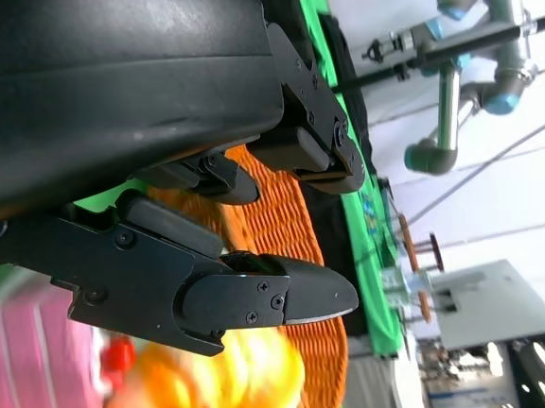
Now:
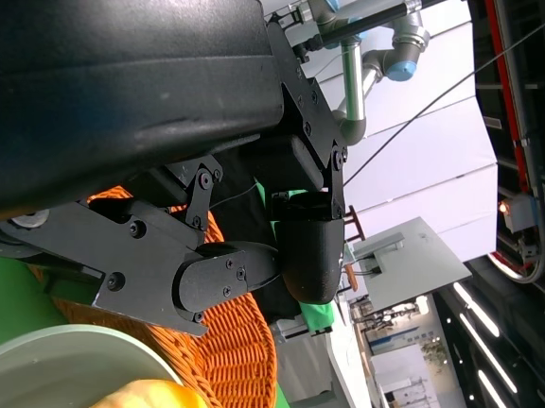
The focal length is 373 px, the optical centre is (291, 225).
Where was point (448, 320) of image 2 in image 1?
[525, 388]
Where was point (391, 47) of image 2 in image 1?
[492, 80]
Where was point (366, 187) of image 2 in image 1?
[448, 222]
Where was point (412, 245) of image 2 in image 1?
[494, 286]
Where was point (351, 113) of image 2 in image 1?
[442, 142]
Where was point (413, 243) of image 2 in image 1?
[495, 284]
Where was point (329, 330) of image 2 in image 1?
[395, 356]
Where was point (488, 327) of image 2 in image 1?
out of view
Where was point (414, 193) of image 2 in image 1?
[502, 235]
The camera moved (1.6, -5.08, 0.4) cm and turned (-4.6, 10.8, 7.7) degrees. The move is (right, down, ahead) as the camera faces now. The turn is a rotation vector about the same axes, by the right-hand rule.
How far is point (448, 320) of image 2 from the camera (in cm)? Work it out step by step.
Same point in image 1: (525, 388)
Lens distortion: small
Without the rotation = (525, 388) rotated by (4.6, -10.8, -7.7) degrees = (447, 316)
Disparity in y = 316 - 320 = -4 px, too small to triangulate
Depth: about 531.5 cm
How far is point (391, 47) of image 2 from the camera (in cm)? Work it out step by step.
Same point in image 1: (492, 80)
Lens distortion: small
Without the rotation = (492, 80) rotated by (4.6, -10.8, -7.7) degrees = (393, 36)
Disparity in y = 36 - 47 = -11 px
Pixels from centre = 36 - 225 = -189 px
Depth = (focal length * move down - pixels from centre * move ahead) / disparity = (373 * (-5.08) - (-189) * 0.4) / (-11) = (-1894.84 - (-75.6)) / (-11) = -1819.24 / (-11) = 165.4 cm
